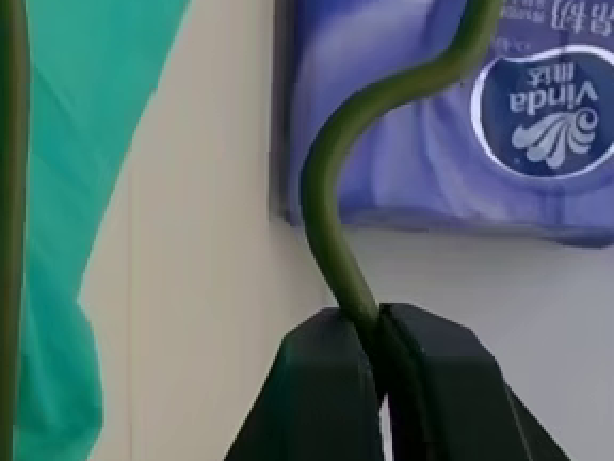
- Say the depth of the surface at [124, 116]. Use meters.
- 0.303 m from the camera.
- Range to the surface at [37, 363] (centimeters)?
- It's about 21.6 cm away.
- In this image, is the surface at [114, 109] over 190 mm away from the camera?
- Yes.
